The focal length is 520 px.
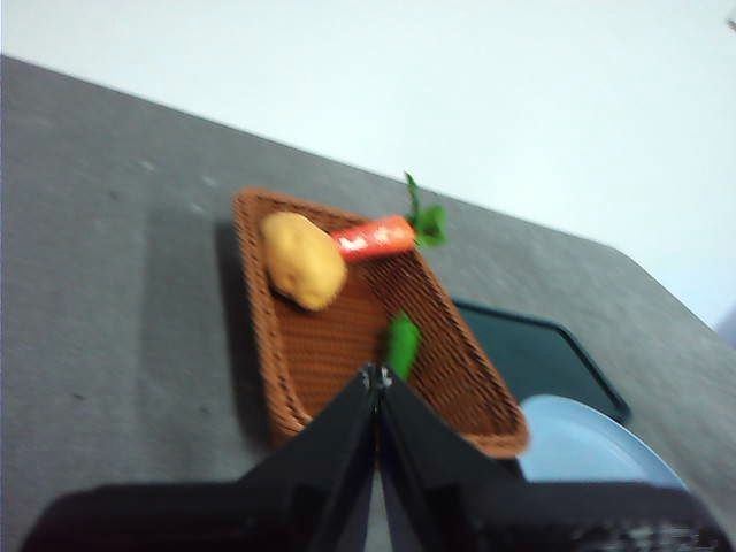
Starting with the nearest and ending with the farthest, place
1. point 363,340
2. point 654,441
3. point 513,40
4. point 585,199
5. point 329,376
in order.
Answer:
point 329,376, point 363,340, point 654,441, point 513,40, point 585,199

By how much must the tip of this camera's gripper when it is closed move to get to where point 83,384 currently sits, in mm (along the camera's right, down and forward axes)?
(-175, 35, 189)

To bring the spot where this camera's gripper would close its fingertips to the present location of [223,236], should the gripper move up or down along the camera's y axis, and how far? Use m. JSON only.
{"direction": "up", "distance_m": 0.069}

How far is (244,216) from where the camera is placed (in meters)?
0.432

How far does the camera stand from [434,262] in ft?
2.257

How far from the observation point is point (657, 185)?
3.695 ft

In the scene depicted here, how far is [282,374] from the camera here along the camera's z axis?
30.1 cm

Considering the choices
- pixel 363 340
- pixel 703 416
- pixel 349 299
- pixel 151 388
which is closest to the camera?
pixel 151 388

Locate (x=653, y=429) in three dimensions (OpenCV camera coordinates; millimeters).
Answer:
(313, 173, 593)

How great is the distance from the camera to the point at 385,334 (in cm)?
48.0

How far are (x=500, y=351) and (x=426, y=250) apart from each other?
19.1 centimetres

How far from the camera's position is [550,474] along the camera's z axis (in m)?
0.441

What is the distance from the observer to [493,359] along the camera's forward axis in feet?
1.811

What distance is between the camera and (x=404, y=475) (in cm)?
8.7

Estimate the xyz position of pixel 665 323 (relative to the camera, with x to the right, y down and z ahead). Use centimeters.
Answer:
(50.1, 8.2, 91.3)

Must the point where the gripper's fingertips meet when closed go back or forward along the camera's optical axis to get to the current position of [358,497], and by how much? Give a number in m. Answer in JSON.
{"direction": "back", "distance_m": 0.021}

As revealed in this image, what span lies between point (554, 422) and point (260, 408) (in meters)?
0.283

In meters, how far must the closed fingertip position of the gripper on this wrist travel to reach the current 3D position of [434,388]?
0.320

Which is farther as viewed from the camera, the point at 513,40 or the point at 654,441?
the point at 513,40

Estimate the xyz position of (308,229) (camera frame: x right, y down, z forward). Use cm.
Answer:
(-5.7, -3.9, 43.5)

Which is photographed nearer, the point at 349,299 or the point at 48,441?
the point at 48,441

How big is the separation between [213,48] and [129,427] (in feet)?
1.775

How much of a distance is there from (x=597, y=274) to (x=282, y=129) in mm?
620

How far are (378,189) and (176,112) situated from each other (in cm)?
30.6

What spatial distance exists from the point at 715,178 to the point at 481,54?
2.289ft

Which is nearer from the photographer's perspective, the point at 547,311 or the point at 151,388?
the point at 151,388

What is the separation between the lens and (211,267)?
18.06 inches
